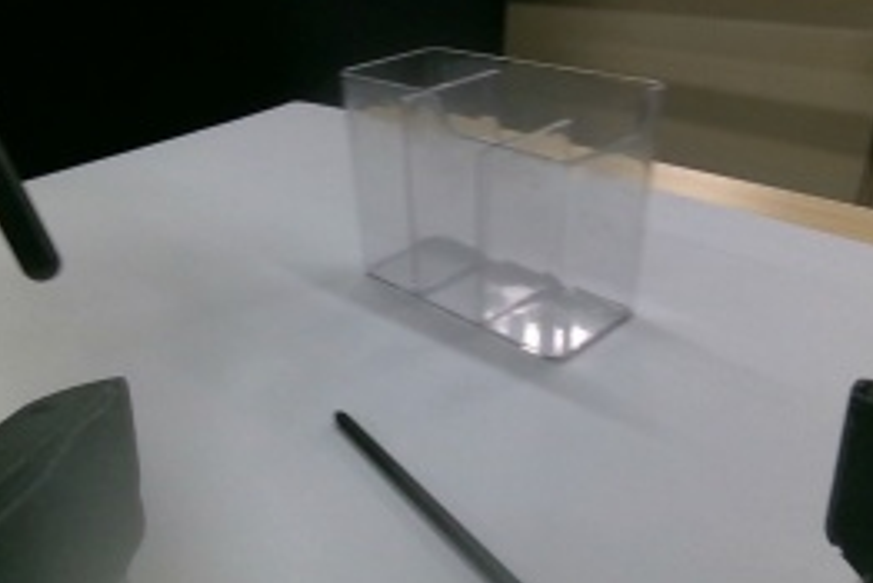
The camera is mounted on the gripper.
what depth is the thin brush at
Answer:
~211 mm
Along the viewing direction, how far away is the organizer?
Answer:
~273 mm
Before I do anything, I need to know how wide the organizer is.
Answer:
~133 mm
